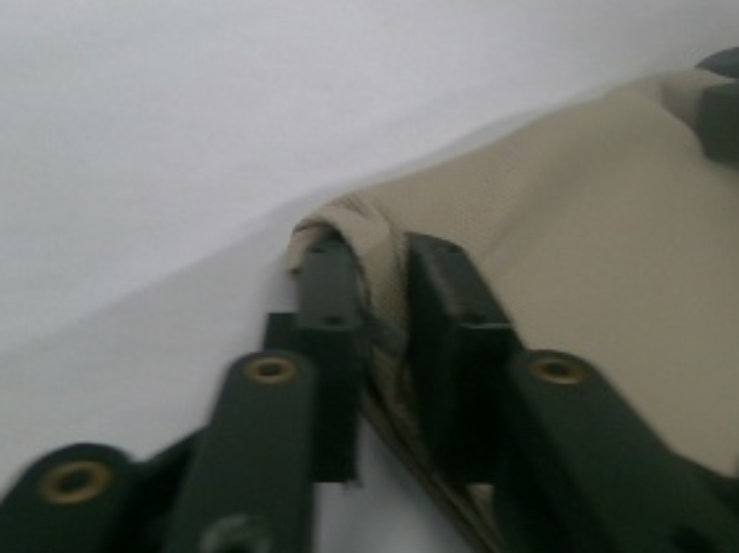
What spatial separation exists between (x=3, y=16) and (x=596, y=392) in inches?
5.13

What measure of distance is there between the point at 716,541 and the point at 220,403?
0.163 ft

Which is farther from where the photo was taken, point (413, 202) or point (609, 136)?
point (609, 136)

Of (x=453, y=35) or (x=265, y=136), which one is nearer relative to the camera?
(x=265, y=136)

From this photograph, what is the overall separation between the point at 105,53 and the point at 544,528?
0.12 metres

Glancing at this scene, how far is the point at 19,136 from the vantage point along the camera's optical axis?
10.1 centimetres

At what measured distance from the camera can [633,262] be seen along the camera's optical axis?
0.471ft

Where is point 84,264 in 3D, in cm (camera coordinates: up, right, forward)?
(0.2, -5.1, 9.6)

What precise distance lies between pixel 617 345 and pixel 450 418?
6.2 centimetres

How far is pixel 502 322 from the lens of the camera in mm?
80

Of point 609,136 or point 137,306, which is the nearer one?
point 137,306

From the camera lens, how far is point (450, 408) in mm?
81

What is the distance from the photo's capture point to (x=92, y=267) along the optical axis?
0.317 ft

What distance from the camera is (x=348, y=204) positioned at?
0.357ft

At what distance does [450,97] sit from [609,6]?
10.0 centimetres

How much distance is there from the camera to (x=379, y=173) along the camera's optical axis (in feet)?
0.42

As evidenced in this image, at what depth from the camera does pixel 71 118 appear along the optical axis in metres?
0.11

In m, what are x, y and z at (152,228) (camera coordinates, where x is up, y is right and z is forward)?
(0.009, -0.041, 0.104)

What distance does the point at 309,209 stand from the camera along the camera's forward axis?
11.4 centimetres

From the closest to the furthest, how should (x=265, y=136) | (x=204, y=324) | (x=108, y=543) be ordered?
(x=108, y=543) → (x=204, y=324) → (x=265, y=136)

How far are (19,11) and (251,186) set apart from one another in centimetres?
6.2

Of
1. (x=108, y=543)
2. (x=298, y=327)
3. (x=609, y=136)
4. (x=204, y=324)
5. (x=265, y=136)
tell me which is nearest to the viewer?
(x=108, y=543)

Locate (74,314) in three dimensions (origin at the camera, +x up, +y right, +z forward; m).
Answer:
(-0.006, -0.050, 0.092)
